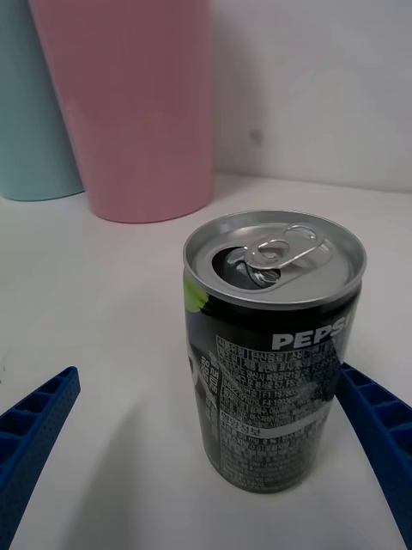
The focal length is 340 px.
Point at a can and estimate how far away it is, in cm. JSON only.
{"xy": [269, 320], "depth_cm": 8.2}
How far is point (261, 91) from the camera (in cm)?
38.5
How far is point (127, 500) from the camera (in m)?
0.137
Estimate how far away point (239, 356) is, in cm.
9.2
